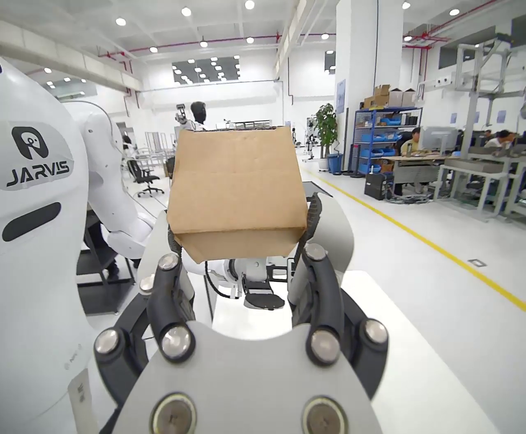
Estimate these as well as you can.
distance camera the carton at 236,184
1. 0.24m 2. 0.11m
2. 0.11m
Is the carton at 236,184's width bigger than 0.13m?
1. Yes 2. No
2. No
